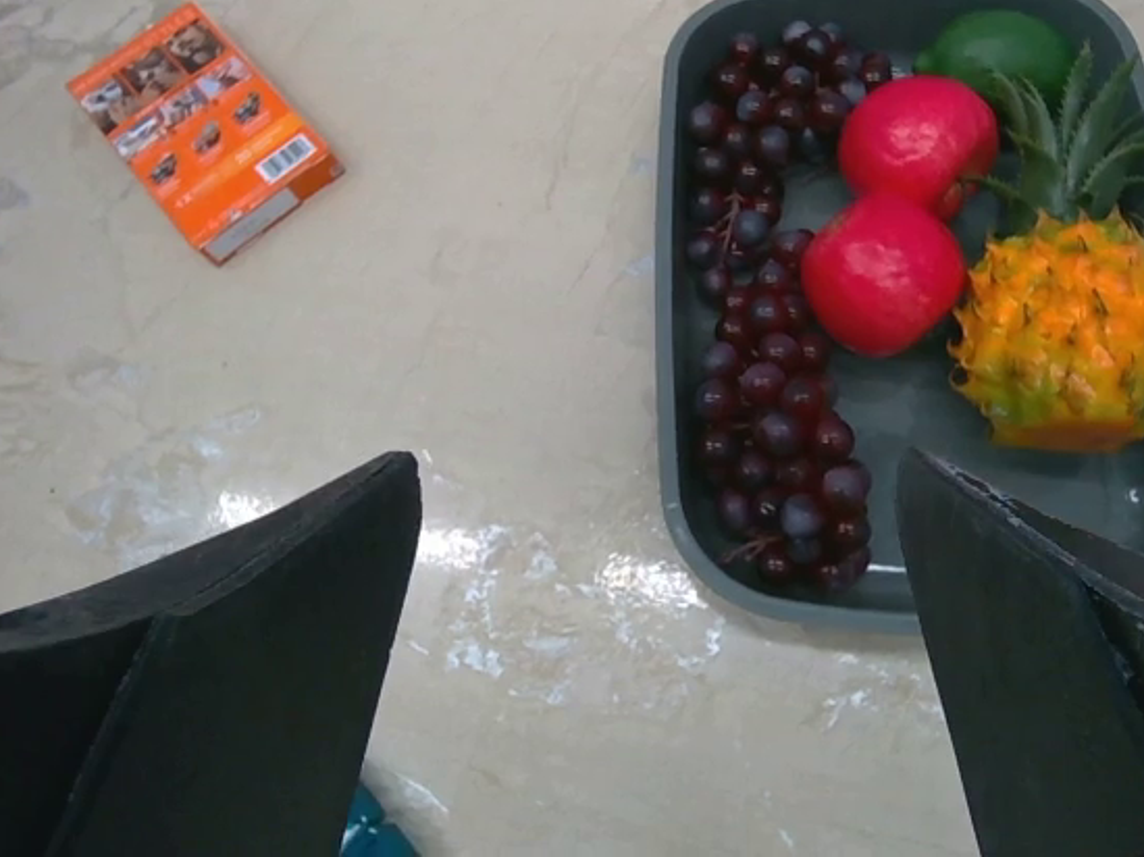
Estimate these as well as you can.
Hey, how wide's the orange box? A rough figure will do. ~4 in
